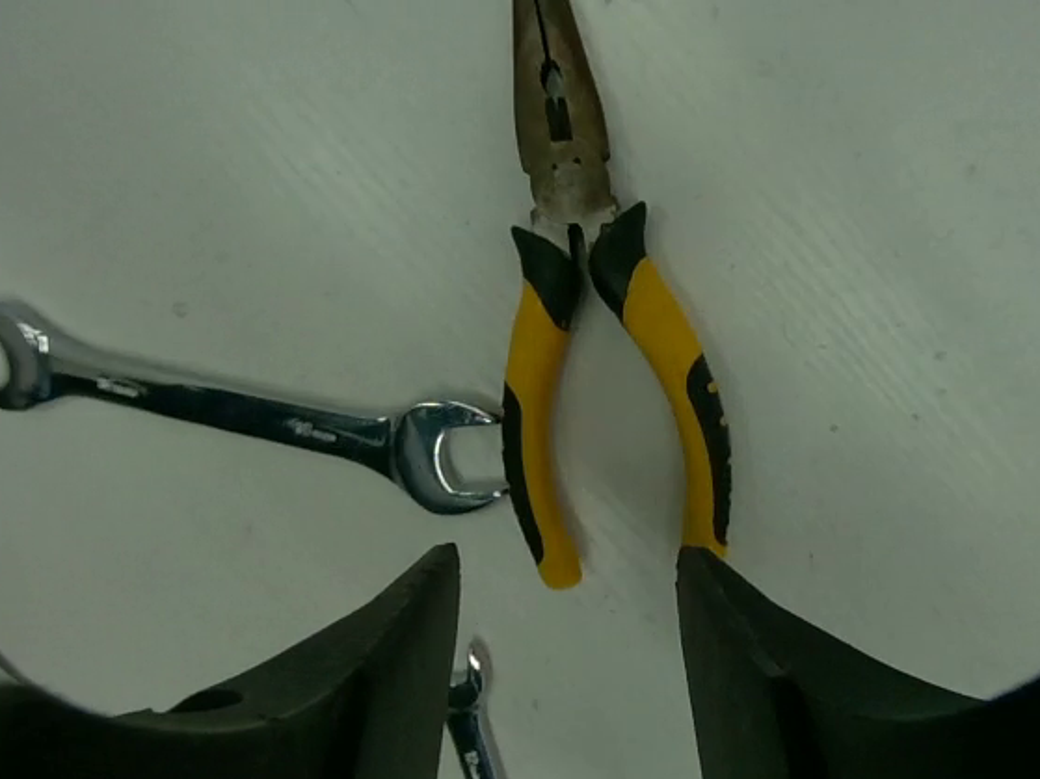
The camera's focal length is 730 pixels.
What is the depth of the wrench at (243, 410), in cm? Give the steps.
True span ~ 14.0 cm
Edges: (5, 358), (449, 455)
Span in pixels = sqrt((449 - 5)**2 + (455 - 358)**2) = 454 px
Depth = focal length * true span / span in pixels = 730 * 14.0 / 454 = 22.5 cm
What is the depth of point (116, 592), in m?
0.241
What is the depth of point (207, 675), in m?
0.245
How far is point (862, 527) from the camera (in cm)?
20.1
